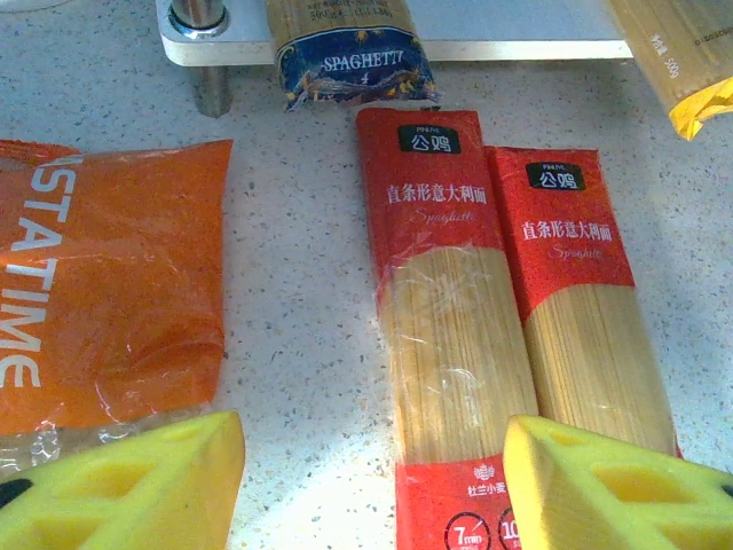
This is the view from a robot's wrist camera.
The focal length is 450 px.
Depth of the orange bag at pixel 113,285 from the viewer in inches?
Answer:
7.6 inches
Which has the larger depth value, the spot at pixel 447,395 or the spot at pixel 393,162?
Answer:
The spot at pixel 393,162
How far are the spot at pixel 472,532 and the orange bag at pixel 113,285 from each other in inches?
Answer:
7.6 inches
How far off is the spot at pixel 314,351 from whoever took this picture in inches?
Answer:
9.6 inches
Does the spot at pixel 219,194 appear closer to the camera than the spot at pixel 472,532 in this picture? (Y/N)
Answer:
N
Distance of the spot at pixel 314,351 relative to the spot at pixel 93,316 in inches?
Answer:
4.2 inches
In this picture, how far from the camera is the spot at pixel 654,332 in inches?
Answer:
11.6 inches
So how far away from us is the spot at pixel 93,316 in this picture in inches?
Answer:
7.4 inches
